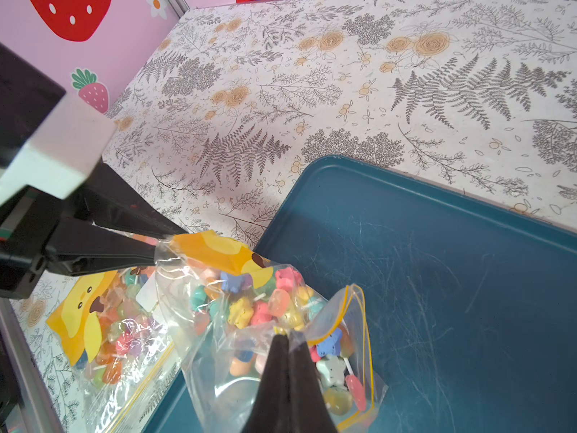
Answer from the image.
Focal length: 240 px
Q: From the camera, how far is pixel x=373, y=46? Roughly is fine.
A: The range from the camera to pixel x=373, y=46 is 34 cm.
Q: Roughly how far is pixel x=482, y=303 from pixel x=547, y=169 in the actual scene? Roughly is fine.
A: Measured in 3D, the distance from pixel x=482, y=303 to pixel x=547, y=169 is 13 cm.
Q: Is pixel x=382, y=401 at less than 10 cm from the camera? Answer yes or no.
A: No
